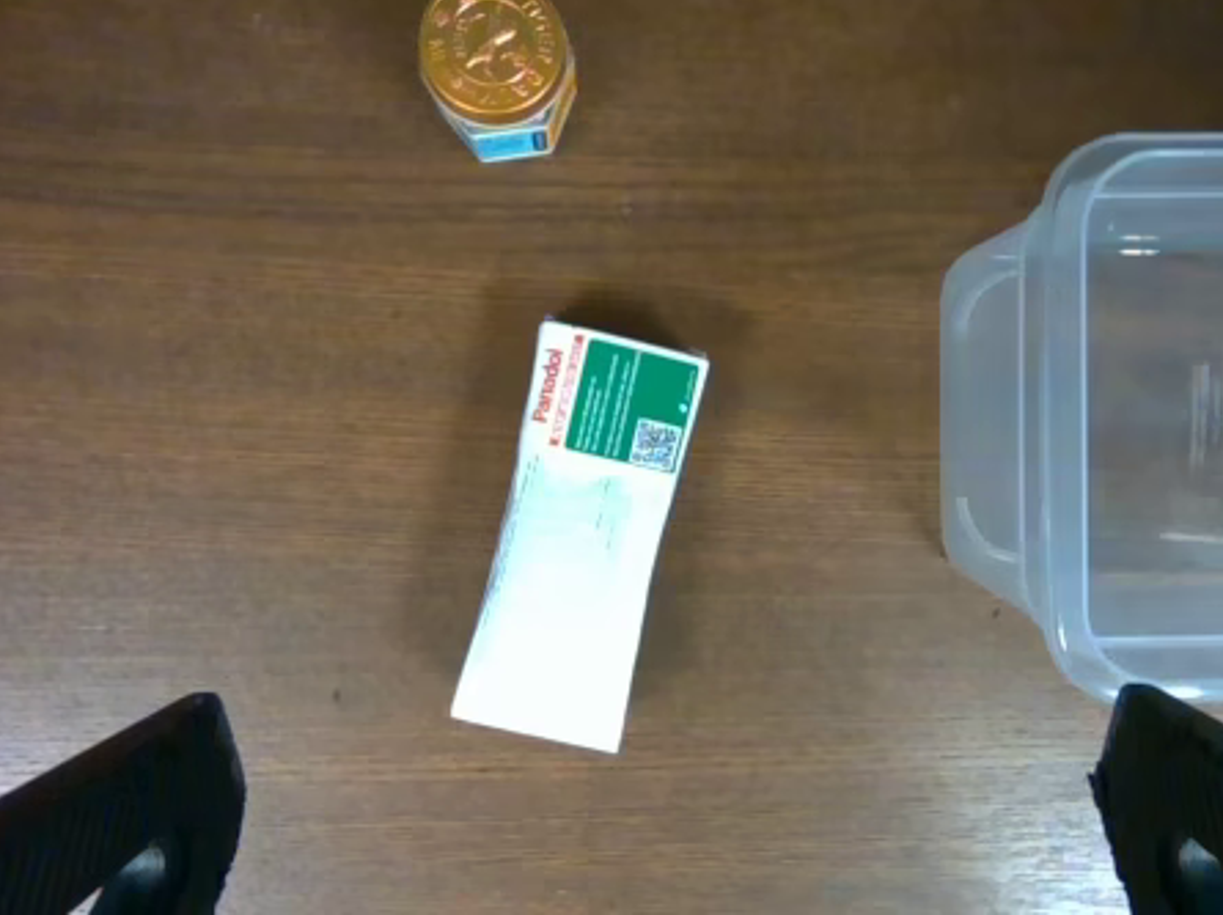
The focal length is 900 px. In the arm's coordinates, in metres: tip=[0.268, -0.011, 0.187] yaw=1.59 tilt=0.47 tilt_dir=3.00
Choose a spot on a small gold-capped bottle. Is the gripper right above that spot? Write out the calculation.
Small gold-capped bottle: at (493, 64)
Going straight down, the gripper lands at: (631, 539)
Gap right in the picture ≈ -0.039 m
Gap up in the picture ≈ 0.131 m
Picture right, in the arm's axes = (cos(yaw), sin(yaw)) = (cos(1.59), sin(1.59)) = (-0.019, 1.000)
Picture up, in the arm's axes = (-sin(yaw), cos(yaw)) = (-1.000, -0.019)
Move = gap right × picture right + gap up × picture up = -0.039 × (-0.019, 1.000) + 0.131 × (-1.000, -0.019) = (-0.130, -0.041) m
Target = tip + move = (0.268, -0.011) + (-0.130, -0.041) = (0.138, -0.052) m
Distance to move = √((-0.130)² + (-0.041)²) = 0.136 m
Lined up (within 0.02 m)? 0.136 ≥ 0.02, so no
